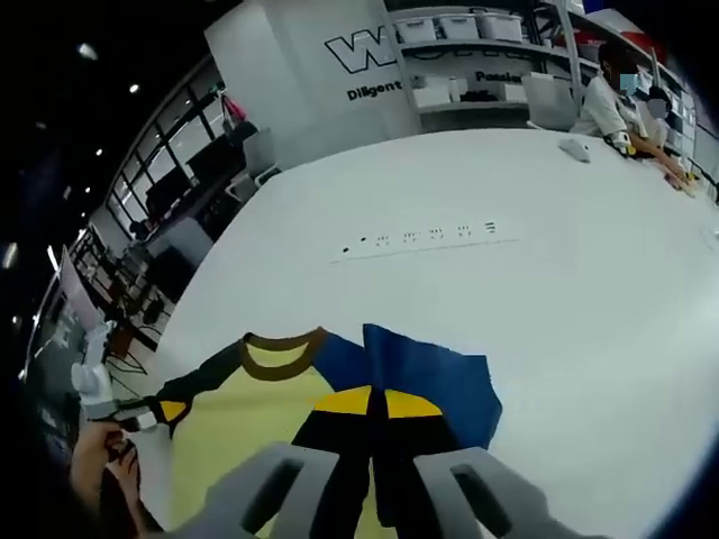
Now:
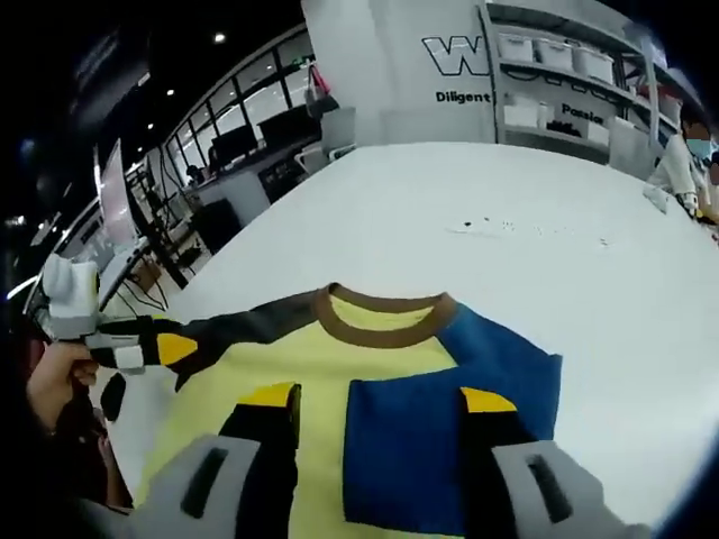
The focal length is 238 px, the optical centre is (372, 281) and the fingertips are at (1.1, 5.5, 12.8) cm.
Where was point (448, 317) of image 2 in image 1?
[318, 347]
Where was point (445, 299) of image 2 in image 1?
[318, 332]
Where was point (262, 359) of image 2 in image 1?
[215, 401]
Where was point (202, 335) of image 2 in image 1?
[179, 393]
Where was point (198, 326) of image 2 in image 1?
[171, 386]
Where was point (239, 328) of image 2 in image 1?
[198, 382]
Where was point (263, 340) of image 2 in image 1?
[213, 387]
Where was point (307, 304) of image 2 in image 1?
[234, 353]
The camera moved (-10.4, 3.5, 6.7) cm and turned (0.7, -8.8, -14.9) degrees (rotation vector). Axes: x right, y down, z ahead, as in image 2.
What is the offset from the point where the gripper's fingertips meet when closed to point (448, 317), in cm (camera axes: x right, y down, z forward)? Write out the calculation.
Match in image 1: (318, 347)
Lens distortion: too large to triangulate
Depth by eye ~ 20.1 cm
Right of the camera ~ 6.7 cm
Down from the camera ~ 3.2 cm
Offset = (right, down, depth) - fingertips = (6.7, 3.2, 20.1) - (1.1, 5.5, 12.8) = (5.6, -2.3, 7.3) cm
Would closing now pinch that exact spot? no
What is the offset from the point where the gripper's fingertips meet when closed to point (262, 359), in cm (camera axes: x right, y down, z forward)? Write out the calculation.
Match in image 1: (215, 401)
Lens distortion: too large to triangulate
Depth by eye ~ 20.5 cm
Right of the camera ~ -10.8 cm
Down from the camera ~ 7.7 cm
Offset = (right, down, depth) - fingertips = (-10.8, 7.7, 20.5) - (1.1, 5.5, 12.8) = (-11.9, 2.2, 7.7) cm
Would closing now pinch that exact spot? no
